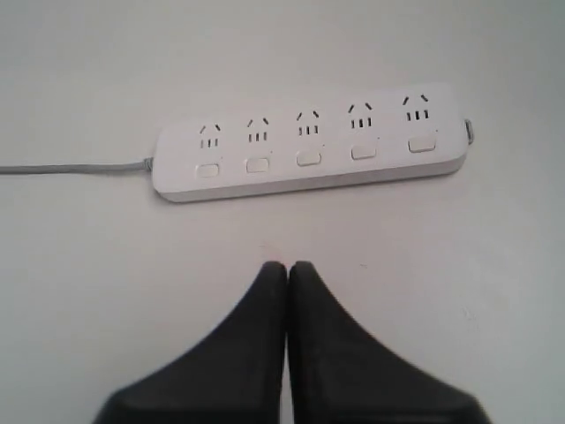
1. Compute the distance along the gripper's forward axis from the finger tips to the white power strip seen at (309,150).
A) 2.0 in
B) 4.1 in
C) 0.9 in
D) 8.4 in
D
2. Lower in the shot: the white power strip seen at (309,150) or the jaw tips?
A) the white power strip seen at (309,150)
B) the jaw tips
B
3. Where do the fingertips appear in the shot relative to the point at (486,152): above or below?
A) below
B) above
A
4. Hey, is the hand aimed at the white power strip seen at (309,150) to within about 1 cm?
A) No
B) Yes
A
